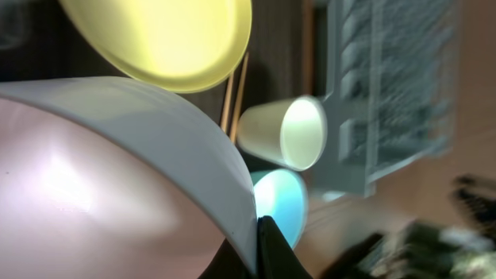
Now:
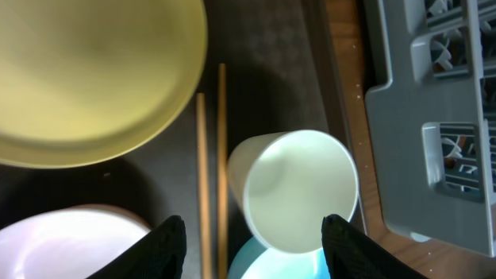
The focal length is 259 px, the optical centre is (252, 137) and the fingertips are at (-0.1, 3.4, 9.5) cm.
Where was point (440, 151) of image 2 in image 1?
[350, 138]
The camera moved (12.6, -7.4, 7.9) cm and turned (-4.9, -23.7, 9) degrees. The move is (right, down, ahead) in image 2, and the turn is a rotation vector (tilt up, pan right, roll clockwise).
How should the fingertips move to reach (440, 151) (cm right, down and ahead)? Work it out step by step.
Same point in image 1: (350, 138)
Lens distortion: small
Corrected for the turn = (350, 138) rotated by (4.9, 23.7, -9) degrees = (503, 82)
Parallax in y = 82 − 151 = -69 px
Pixels from centre = 82 − 137 = -55 px
Depth = (focal length × move down − pixels from centre × move ahead) / parallax = (259 × (-7.4) − (-55) × 7.9) / (-69) = (-1916.6 − (-434.5)) / (-69) = -1482.1 / (-69) = 21.5 cm
Right of the camera ≈ 15.9 cm
Down from the camera ≈ 1.2 cm
Offset = (right, down, depth) − fingertips = (15.9, 1.2, 21.5) − (-0.1, 3.4, 9.5) = (16.0, -2.2, 12.0) cm
Between the fingers? no
